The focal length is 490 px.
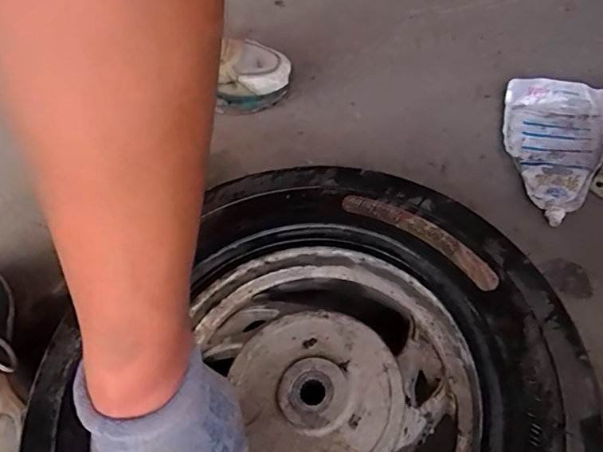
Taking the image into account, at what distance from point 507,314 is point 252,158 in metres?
0.340

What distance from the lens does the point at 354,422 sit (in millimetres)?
337

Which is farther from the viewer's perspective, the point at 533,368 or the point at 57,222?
the point at 533,368

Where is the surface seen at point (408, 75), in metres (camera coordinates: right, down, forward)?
(0.141, -0.197, 0.634)

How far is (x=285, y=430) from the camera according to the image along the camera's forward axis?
0.344 metres

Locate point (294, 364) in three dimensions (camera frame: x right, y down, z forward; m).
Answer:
(-0.005, 0.103, 0.364)

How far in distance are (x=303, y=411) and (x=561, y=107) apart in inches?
17.33

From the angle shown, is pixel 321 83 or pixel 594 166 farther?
pixel 321 83

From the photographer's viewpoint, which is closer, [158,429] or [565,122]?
[158,429]

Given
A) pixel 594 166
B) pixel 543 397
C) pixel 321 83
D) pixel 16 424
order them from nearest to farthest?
pixel 543 397 < pixel 16 424 < pixel 594 166 < pixel 321 83

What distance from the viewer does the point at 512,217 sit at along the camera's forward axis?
483 millimetres

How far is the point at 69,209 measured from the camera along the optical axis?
0.665ft

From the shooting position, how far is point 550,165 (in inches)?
19.74

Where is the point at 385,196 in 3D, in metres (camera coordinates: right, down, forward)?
(0.071, -0.025, 0.408)

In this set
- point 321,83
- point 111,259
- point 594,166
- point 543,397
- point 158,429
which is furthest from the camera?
point 321,83

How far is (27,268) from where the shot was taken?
0.543m

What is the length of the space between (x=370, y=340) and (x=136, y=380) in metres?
0.187

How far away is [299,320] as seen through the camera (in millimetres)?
383

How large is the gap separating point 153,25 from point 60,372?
0.951ft

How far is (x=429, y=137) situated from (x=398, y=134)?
1.49 inches

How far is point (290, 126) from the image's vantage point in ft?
1.990

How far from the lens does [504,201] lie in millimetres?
494

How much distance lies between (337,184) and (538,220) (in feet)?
0.708
